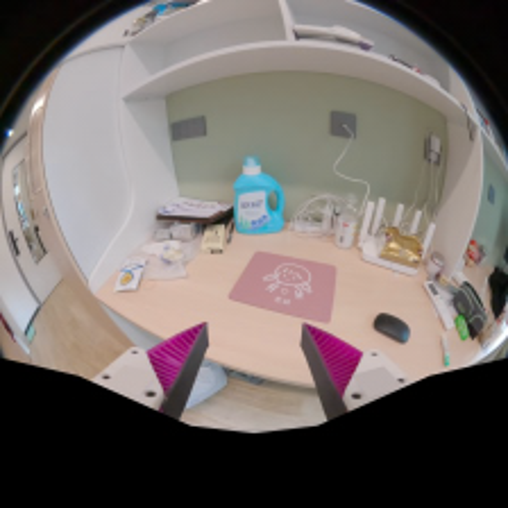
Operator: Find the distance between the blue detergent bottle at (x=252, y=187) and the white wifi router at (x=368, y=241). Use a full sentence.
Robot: Between the blue detergent bottle at (x=252, y=187) and the white wifi router at (x=368, y=241), the distance is 43.6 cm.
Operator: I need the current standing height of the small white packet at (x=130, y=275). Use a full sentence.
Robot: The small white packet at (x=130, y=275) stands 2.2 cm high.
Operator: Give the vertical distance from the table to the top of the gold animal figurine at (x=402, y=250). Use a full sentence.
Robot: Measured up from the table, the highest point of the gold animal figurine at (x=402, y=250) is at 11.1 cm.
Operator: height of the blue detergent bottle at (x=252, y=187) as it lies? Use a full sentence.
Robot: In this pose, the height of the blue detergent bottle at (x=252, y=187) is 25.8 cm.
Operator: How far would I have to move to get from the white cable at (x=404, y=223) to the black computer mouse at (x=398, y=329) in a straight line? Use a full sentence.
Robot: The real-world distance between the white cable at (x=404, y=223) and the black computer mouse at (x=398, y=329) is approximately 45.4 cm.
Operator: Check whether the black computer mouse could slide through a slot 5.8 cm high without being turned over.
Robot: yes
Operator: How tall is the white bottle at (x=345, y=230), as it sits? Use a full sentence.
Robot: As it sits, the white bottle at (x=345, y=230) is 17.6 cm tall.
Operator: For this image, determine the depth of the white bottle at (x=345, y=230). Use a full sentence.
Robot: The white bottle at (x=345, y=230) lies at roughly 58.7 cm from the camera.
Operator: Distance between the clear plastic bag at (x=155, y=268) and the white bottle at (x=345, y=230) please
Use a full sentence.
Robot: The clear plastic bag at (x=155, y=268) and the white bottle at (x=345, y=230) sit about 62.3 cm from each other.
